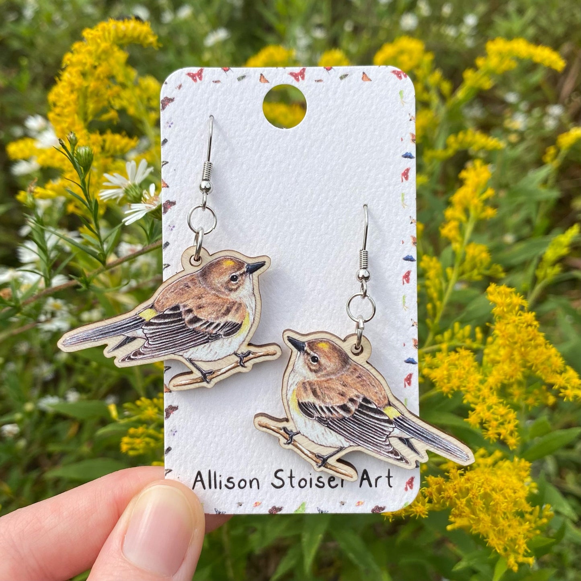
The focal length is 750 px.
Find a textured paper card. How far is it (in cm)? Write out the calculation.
Location: (304, 268)
Edge pixels: (283, 509), (300, 70)
Apparent size = sqrt((300 - 283)^2 + (509 - 70)^2) = 439 px
Physical size ≈ 9.0 cm
Depth = focal length * physical size / apparent size = 750 * 9.0 / 439 = 15.4 cm
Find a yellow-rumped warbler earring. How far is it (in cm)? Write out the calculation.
Location: (349, 403)
Edge pixels: (291, 330), (407, 467)
Apparent size = sqrt((407 - 291)^2 + (467 - 330)^2) = 180 px
Physical size ≈ 3.4 cm
Depth = focal length * physical size / apparent size = 750 * 3.4 / 180 = 14.2 cm
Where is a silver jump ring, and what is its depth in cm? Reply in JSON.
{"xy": [358, 335], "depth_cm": 14.4}
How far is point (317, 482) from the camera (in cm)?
14.7
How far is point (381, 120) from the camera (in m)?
0.154
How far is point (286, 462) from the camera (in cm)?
14.7
